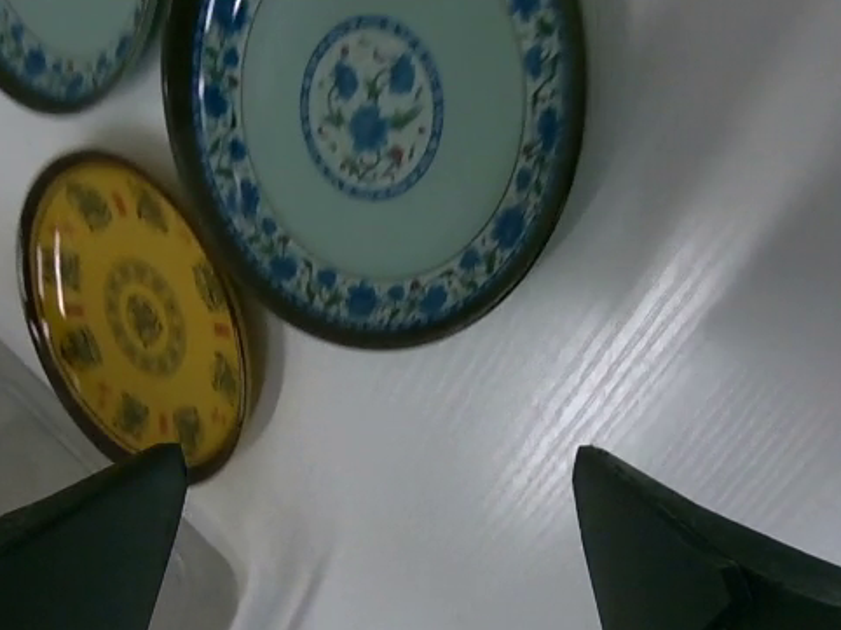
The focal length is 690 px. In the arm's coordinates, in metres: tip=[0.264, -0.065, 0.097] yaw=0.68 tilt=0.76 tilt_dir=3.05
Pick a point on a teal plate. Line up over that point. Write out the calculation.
Teal plate: pixel (377, 142)
Going straight down, the gripper lands at: (534, 356)
Offset right in the image ≈ -0.056 m
Offset up in the image ≈ 0.062 m
Image right, in the arm's axes = (cos(yaw), sin(yaw)) = (cos(0.68), sin(0.68)) = (0.778, 0.629)
Image up, in the arm's axes = (-sin(yaw), cos(yaw)) = (-0.629, 0.778)
Move = offset right × image right + offset up × image up = -0.056 × (0.778, 0.629) + 0.062 × (-0.629, 0.778) = (-0.083, 0.013) m
New position = tip + move = (0.264, -0.065) + (-0.083, 0.013) = (0.181, -0.052) m
Distance to move = √((-0.083)² + 0.013²) = 0.084 m
Already lined up (within 0.02 m)? 0.084 ≥ 0.02, so no
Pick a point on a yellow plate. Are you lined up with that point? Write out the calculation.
Yellow plate: pixel (133, 316)
Going straight down, the gripper lands at: (534, 356)
Offset right in the image ≈ -0.194 m
Offset up in the image ≈ -0.018 m (measured parallel to the ground, though from here the point appears above the landing spot)
Image right, in the arm's axes = (cos(yaw), sin(yaw)) = (cos(0.68), sin(0.68)) = (0.778, 0.629)
Image up, in the arm's axes = (-sin(yaw), cos(yaw)) = (-0.629, 0.778)
Move = offset right × image right + offset up × image up = -0.194 × (0.778, 0.629) + (-0.018) × (-0.629, 0.778) = (-0.140, -0.136) m
New position = tip + move = (0.264, -0.065) + (-0.140, -0.136) = (0.124, -0.201) m
Distance to move = √((-0.140)² + (-0.136)²) = 0.195 m
Lined up (within 0.02 m)? 0.195 ≥ 0.02, so no
